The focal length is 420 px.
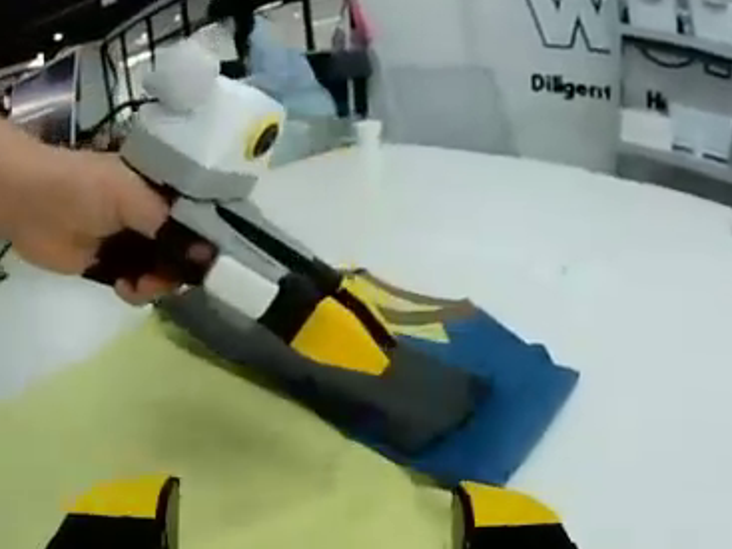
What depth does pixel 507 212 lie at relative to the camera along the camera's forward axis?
0.63m

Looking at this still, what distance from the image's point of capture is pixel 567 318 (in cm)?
37.1

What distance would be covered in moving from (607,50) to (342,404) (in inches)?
102.38

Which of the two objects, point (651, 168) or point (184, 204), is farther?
point (651, 168)

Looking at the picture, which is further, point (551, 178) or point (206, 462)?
point (551, 178)

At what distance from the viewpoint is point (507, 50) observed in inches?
89.52

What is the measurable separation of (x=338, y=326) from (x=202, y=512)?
0.14 metres

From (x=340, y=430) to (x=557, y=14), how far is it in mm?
2687

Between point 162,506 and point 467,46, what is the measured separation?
8.976 feet

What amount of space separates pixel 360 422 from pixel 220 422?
0.10 meters

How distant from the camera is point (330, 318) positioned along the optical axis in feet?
0.67

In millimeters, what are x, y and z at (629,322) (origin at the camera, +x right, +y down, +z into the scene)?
(261, 43, 356)

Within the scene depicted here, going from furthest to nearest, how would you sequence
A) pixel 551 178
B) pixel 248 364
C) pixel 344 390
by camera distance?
1. pixel 551 178
2. pixel 248 364
3. pixel 344 390

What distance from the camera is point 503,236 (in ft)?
1.79

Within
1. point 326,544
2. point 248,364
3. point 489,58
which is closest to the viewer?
point 326,544

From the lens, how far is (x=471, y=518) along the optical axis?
3.29 inches

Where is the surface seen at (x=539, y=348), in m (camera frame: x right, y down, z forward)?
(0.142, 0.057, 0.319)

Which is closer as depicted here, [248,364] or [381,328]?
[381,328]

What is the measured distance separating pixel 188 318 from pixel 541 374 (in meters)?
0.32

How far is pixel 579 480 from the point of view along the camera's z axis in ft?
0.70

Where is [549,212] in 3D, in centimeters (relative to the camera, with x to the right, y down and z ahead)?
(29.5, -9.9, 62.9)

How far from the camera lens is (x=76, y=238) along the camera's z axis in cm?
18.9

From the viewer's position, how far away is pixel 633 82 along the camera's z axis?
1.91m
